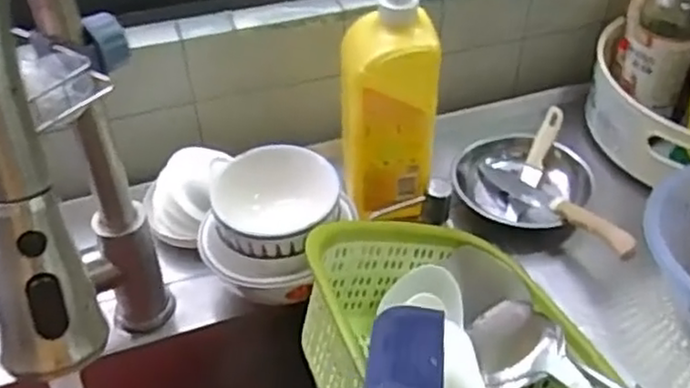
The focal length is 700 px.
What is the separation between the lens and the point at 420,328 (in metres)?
0.471

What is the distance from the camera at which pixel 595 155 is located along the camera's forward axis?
0.837m

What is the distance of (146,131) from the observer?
0.761 metres

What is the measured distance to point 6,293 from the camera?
1.046 ft

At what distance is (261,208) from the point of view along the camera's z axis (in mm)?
632

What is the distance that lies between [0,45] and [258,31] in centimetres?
46.4

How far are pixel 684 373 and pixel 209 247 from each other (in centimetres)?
44.6

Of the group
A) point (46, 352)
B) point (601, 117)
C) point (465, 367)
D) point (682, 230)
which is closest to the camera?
point (46, 352)

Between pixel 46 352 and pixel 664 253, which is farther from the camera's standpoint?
pixel 664 253

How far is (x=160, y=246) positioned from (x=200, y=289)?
6.4cm

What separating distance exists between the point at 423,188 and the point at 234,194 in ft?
0.633

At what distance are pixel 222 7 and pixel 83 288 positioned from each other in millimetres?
475

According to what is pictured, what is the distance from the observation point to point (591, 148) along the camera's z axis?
33.23 inches

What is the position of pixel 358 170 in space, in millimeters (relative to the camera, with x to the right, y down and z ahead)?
(14, -23, 693)

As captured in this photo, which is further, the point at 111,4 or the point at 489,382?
the point at 111,4

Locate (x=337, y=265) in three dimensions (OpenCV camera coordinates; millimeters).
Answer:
(-6, 62, 613)

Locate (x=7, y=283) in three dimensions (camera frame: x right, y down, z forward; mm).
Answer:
(-149, 39, 317)

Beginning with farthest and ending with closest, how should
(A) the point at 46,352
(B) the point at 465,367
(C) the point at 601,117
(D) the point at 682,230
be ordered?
(C) the point at 601,117 > (D) the point at 682,230 > (B) the point at 465,367 > (A) the point at 46,352

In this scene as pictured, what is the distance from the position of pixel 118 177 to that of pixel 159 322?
0.169 m

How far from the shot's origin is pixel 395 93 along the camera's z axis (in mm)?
626

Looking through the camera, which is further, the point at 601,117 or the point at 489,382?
the point at 601,117

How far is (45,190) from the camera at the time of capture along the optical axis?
314mm

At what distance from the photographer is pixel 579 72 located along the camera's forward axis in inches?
36.11
